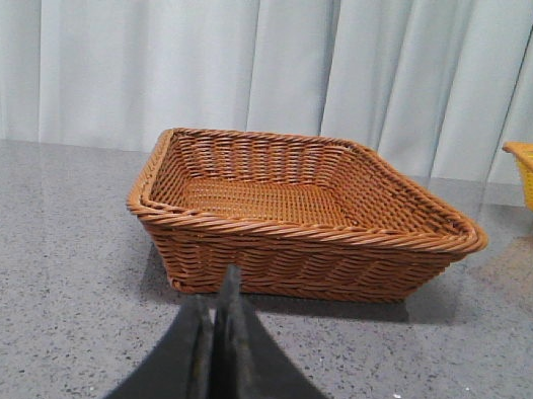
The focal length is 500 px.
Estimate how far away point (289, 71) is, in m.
0.74
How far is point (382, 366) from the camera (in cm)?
29.2
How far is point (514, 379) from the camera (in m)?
0.29
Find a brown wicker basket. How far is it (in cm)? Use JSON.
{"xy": [358, 210], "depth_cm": 50.0}
